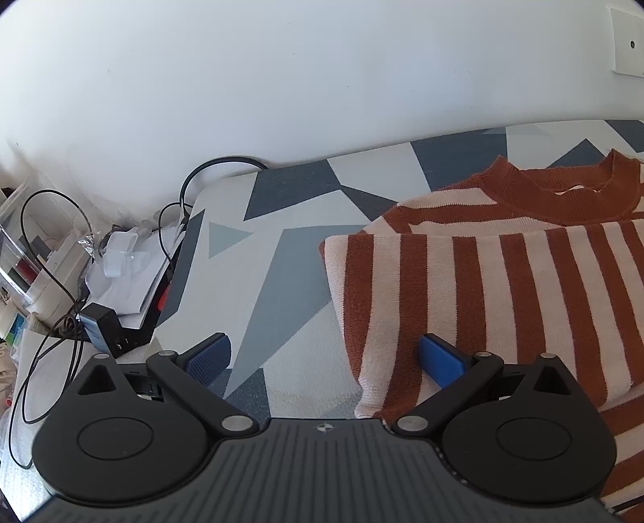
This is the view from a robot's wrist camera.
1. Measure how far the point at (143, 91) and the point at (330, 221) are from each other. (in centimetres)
I get 28.9 centimetres.
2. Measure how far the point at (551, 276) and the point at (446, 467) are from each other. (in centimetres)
I get 15.2 centimetres.
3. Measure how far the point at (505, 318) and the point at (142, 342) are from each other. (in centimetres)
I get 34.3 centimetres.
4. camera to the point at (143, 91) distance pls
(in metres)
The point at (143, 91) sits about 0.275 metres away.
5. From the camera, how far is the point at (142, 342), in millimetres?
It's about 286 millimetres away.
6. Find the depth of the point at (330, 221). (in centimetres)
Somewhere near 26.0 centimetres.
